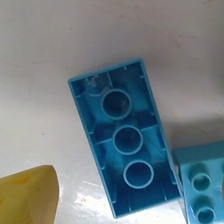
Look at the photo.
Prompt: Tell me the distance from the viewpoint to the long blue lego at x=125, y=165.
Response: 11.7 centimeters

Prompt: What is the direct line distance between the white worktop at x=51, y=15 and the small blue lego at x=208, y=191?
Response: 10.8 centimeters

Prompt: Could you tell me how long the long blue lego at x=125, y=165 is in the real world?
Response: 6.4 centimeters

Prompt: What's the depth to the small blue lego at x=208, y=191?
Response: 12.2 centimeters

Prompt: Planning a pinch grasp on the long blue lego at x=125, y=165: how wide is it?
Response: 3.1 centimeters

